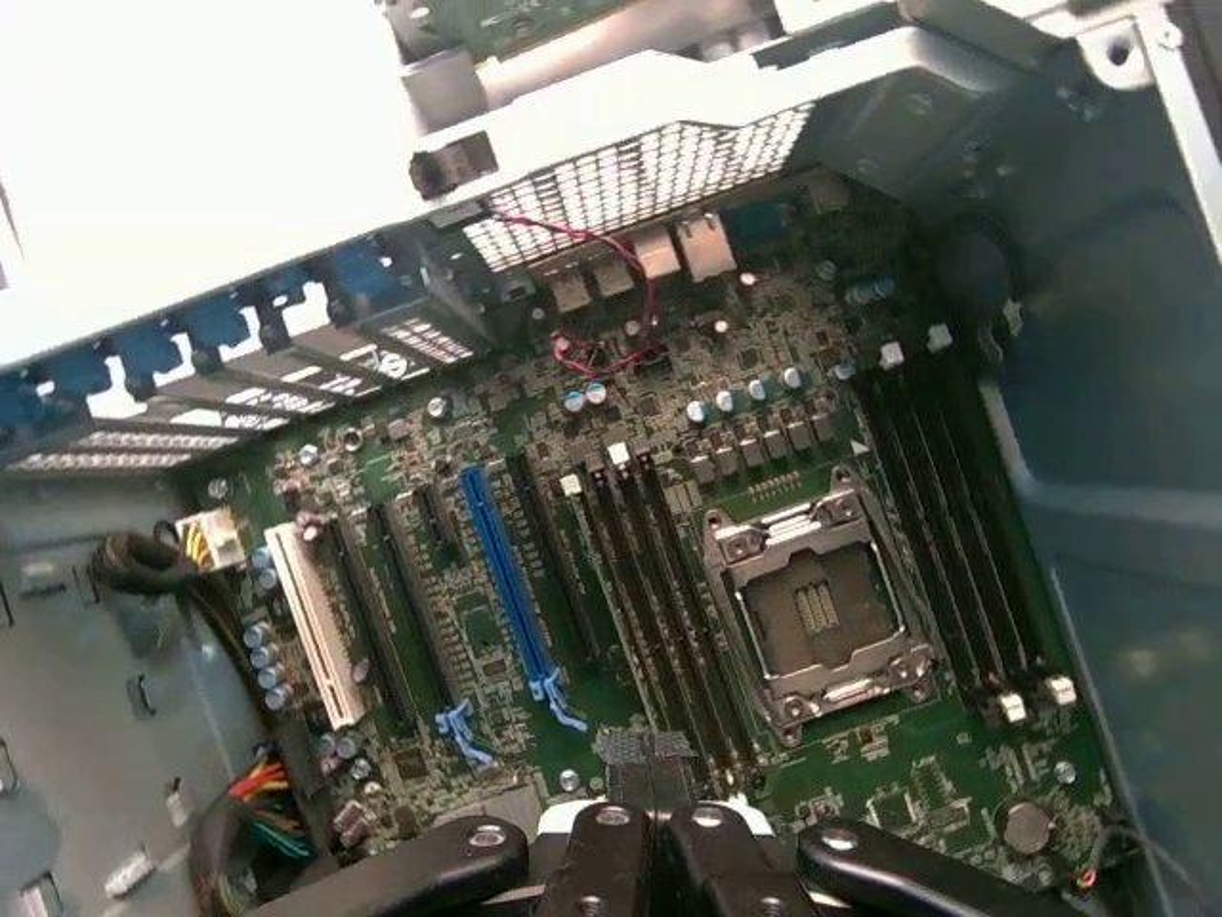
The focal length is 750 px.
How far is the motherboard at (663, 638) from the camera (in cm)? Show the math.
Real span ≈ 30.7 cm
Endpoints: (321, 773), (1014, 501)
Apparent span = √((1014 - 321)² + (773 - 501)²) = 744 px
Depth = focal length · real span / apparent span = 750 · 30.7 / 744 = 30.9 cm
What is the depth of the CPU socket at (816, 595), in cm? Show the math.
Real span ≈ 8.4 cm
Endpoints: (786, 508), (854, 703)
Apparent span = √((854 - 786)² + (703 - 508)²) = 207 px
Depth = focal length · real span / apparent span = 750 · 8.4 / 207 = 30.4 cm
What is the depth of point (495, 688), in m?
0.317
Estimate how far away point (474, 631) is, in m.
0.317
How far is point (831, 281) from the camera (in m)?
0.312
